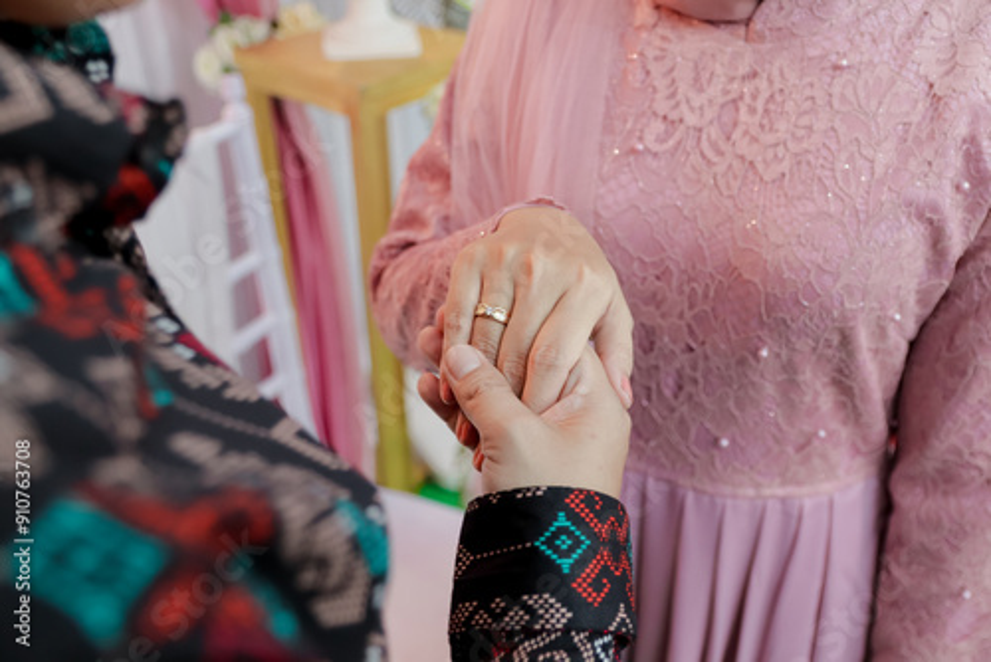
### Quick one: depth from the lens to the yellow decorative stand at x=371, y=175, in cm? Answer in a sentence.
The estimated depth of the yellow decorative stand at x=371, y=175 from the camera is 203.9 cm.

